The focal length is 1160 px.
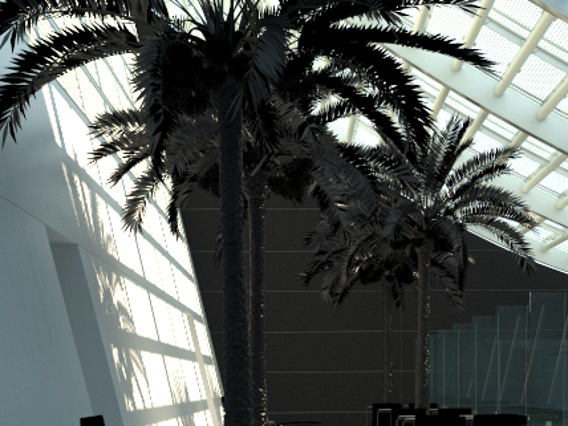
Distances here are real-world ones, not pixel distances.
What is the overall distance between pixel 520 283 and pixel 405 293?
11.8 feet

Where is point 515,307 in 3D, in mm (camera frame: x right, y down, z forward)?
(3852, 1519, 19439)

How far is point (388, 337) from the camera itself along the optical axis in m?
32.9

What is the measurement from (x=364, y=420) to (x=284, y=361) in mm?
3064

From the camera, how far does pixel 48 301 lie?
496 inches

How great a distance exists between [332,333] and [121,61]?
11.0 m

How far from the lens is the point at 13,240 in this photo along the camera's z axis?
38.6 ft

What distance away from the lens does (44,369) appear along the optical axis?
11.4 meters

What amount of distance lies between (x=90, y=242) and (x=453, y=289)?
1758 cm

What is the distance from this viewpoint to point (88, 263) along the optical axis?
16006mm

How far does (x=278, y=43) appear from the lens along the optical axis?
1037 centimetres

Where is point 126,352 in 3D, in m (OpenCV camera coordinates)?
(-2.33, 2.02, 17.32)

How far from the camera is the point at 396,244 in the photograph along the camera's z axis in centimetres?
2505

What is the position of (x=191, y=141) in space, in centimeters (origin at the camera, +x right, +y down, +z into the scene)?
(-121, -89, 1618)

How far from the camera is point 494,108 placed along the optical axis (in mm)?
24016

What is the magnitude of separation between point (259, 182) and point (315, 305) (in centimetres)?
1897

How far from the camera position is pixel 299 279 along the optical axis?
112ft
